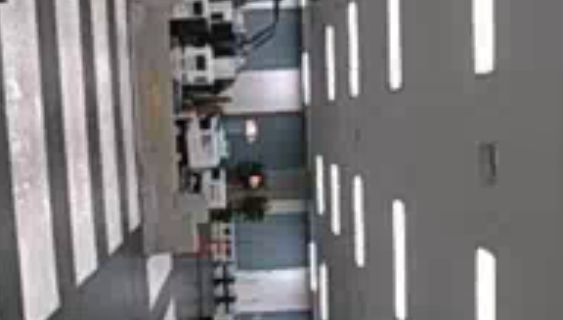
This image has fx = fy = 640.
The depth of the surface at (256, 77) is 1245 cm.
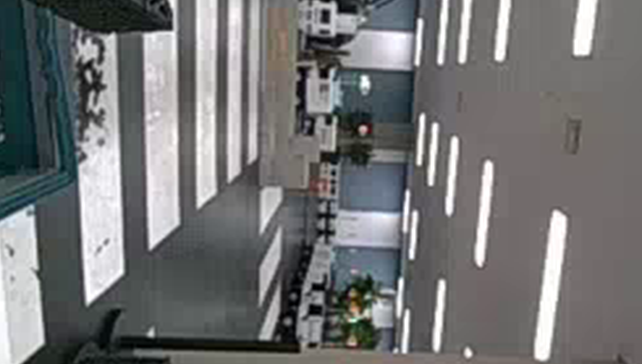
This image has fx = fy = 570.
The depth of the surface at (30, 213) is 207 cm.
